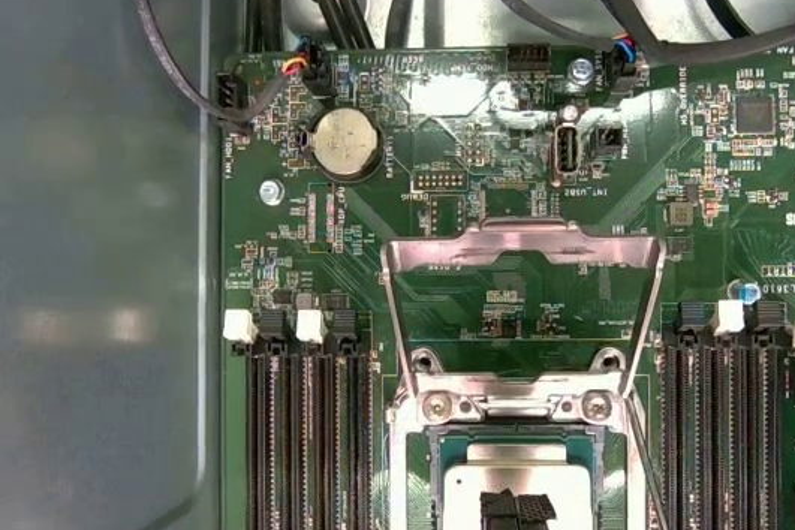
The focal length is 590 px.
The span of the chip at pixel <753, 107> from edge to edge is 1.2 centimeters.
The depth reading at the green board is 17.7 centimeters.
